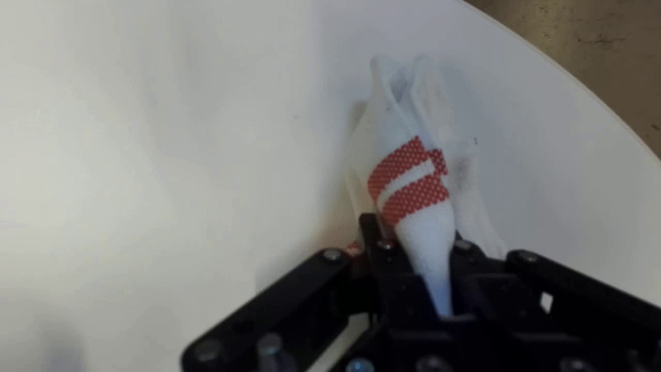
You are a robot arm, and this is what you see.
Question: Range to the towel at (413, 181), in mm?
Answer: ~135 mm

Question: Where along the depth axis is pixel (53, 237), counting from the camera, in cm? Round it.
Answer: ~23 cm

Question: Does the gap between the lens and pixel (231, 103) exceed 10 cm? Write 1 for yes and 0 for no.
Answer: 1

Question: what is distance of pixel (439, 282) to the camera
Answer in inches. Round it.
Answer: ~5 in

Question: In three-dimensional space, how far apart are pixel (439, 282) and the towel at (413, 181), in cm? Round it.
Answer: ~4 cm

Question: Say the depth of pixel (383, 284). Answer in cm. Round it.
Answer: ~10 cm

